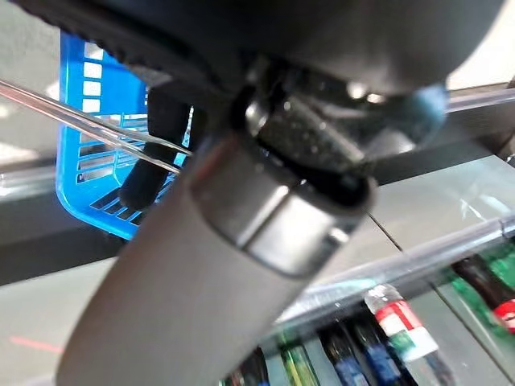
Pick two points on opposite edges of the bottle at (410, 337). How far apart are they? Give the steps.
Actual size: about 5.8 cm
Opposite edges: (394, 348), (425, 328)
Size in pixels = sqrt((425 - 394)^2 + (348 - 328)^2) = 37 px
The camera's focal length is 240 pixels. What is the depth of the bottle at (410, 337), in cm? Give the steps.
Depth = focal length * actual size / size in pixels = 240 * 5.8 / 37 = 37.6 cm
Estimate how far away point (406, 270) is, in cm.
43.9
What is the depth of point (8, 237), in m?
0.537
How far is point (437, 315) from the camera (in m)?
0.647
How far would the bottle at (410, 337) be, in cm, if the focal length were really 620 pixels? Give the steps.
Depth = focal length * actual size / size in pixels = 620 * 5.8 / 37 = 97.2 cm
